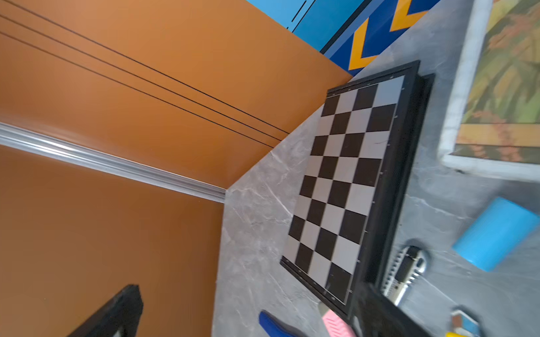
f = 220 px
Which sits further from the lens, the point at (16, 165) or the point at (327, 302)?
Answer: the point at (16, 165)
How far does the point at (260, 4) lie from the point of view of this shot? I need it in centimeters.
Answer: 36.0 cm
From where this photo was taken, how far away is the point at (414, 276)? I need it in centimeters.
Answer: 26.8 cm
